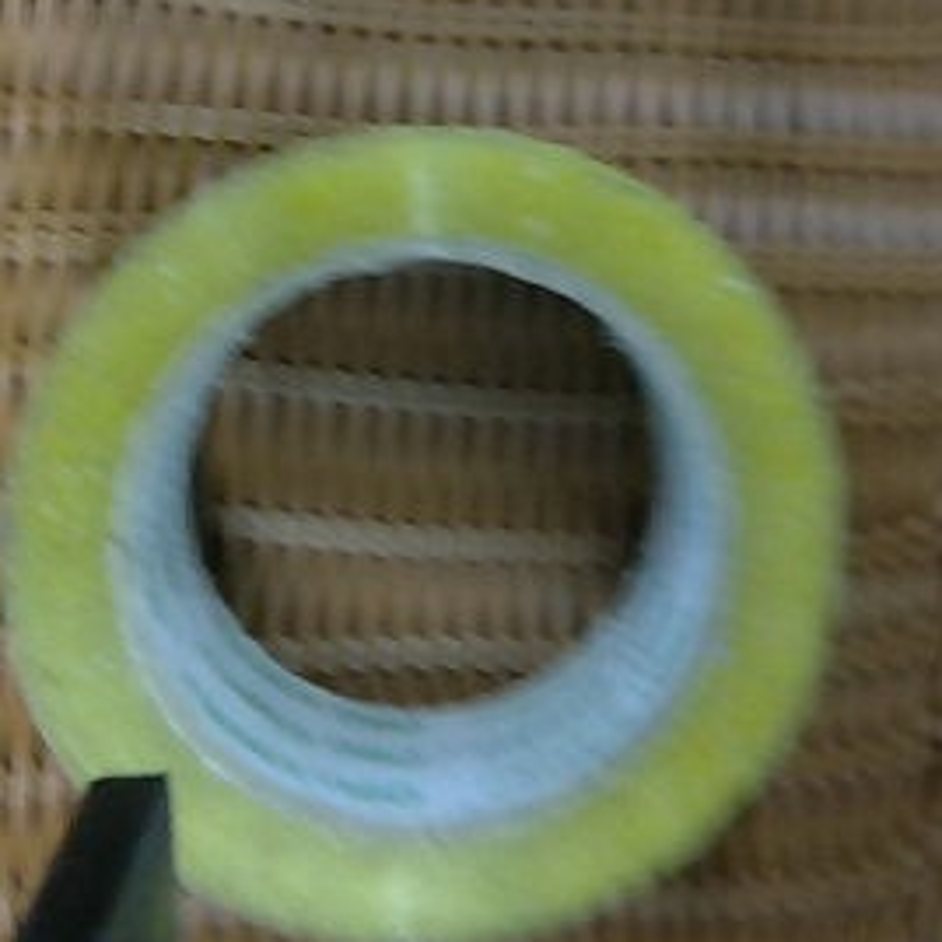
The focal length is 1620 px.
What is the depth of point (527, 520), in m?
0.29
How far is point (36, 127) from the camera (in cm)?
27.4
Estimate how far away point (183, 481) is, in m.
0.27
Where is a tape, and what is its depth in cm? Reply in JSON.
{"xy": [351, 824], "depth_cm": 23.4}
